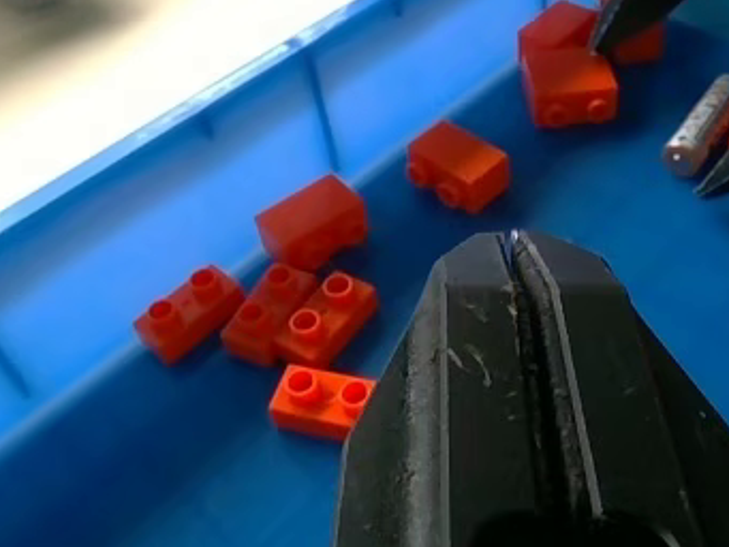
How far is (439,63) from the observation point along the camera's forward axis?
29.1cm

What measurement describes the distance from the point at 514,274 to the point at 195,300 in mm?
181

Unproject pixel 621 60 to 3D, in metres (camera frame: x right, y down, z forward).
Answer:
(0.096, -0.080, 0.308)

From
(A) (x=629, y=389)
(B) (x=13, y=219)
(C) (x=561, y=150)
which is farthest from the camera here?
(C) (x=561, y=150)

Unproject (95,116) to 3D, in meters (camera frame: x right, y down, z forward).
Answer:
(-0.106, -0.063, 0.341)

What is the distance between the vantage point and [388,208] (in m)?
0.276

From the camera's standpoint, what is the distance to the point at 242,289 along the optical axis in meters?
0.255

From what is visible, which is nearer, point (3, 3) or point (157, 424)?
point (157, 424)

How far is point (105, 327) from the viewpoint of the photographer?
0.243 m

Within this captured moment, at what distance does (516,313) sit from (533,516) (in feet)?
0.065

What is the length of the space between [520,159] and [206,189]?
0.344 feet

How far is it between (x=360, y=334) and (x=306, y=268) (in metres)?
0.028

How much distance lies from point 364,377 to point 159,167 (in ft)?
0.262

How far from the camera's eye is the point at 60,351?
236 mm

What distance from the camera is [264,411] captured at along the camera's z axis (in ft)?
0.764

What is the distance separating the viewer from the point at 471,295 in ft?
0.247

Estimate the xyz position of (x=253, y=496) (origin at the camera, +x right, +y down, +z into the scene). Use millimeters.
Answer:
(-27, 54, 217)

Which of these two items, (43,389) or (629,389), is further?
(43,389)

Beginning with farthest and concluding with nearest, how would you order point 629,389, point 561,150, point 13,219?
point 561,150, point 13,219, point 629,389

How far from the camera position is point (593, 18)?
304 millimetres

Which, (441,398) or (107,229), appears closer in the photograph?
(441,398)

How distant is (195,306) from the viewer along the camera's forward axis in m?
0.250

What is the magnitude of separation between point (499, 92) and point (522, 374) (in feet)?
0.827
